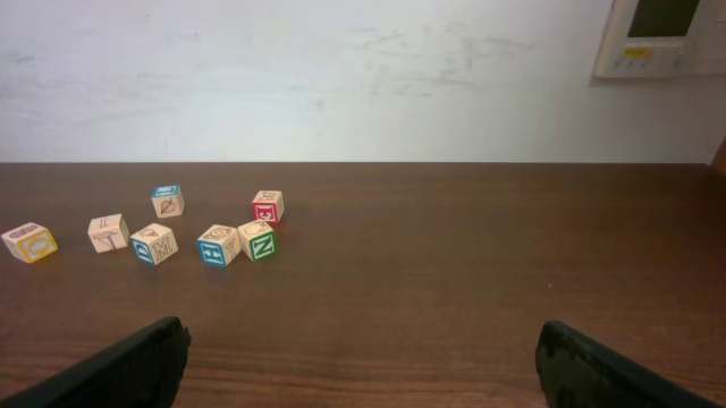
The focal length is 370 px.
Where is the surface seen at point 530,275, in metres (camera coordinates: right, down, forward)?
(0.175, 0.075, 0.376)

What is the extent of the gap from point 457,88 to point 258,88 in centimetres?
31.0

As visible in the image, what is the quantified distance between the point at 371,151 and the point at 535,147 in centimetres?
27.4

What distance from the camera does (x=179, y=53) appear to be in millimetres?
551

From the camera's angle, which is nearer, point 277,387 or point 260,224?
point 277,387

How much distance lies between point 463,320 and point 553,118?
41.4 cm

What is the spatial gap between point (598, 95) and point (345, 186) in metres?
0.42

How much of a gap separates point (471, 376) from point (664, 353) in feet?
0.53

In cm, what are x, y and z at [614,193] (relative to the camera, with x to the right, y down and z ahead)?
(37.1, -1.4, 53.2)

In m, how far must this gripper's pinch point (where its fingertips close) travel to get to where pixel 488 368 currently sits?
0.23

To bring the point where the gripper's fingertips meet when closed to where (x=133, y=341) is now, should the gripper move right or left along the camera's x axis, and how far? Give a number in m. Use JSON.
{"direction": "left", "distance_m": 0.047}

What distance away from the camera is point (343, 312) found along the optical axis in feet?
1.09

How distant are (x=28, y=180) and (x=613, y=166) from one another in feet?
3.15

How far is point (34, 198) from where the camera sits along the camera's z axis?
530 mm

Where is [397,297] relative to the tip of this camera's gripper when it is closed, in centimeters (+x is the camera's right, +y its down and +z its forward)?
(3.6, 5.5, 25.4)

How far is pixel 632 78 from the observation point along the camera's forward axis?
55.0 cm

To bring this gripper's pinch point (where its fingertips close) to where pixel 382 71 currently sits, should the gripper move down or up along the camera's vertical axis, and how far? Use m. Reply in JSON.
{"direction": "up", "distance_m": 0.233}

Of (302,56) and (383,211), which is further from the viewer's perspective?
(302,56)

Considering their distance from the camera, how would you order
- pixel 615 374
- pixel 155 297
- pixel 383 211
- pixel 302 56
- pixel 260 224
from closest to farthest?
pixel 615 374
pixel 155 297
pixel 260 224
pixel 383 211
pixel 302 56

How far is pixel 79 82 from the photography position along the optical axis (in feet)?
1.89

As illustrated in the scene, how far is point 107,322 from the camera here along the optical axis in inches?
12.80

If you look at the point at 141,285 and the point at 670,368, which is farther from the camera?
the point at 141,285

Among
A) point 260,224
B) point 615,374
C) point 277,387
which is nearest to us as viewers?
point 615,374

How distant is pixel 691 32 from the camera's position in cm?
50.9

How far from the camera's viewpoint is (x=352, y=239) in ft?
1.42

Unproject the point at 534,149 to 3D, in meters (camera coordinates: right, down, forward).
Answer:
(0.292, -0.090, 0.612)

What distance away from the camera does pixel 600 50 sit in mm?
529
